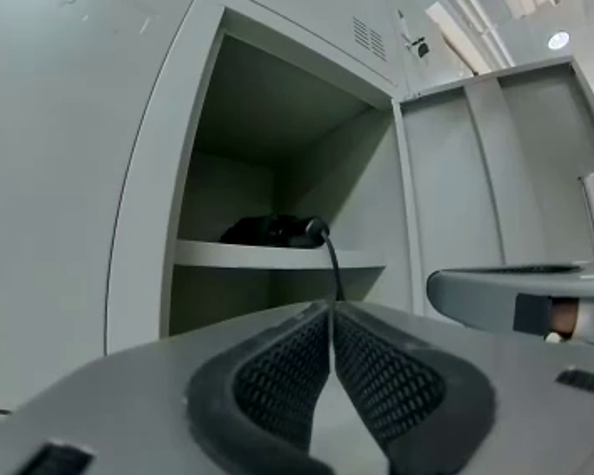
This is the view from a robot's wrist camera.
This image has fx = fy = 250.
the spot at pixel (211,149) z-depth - 54 centimetres.
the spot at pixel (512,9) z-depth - 234 centimetres.
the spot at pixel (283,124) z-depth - 43 centimetres.
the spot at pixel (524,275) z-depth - 10 centimetres.
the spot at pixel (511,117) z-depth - 21 centimetres.
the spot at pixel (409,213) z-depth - 28 centimetres.
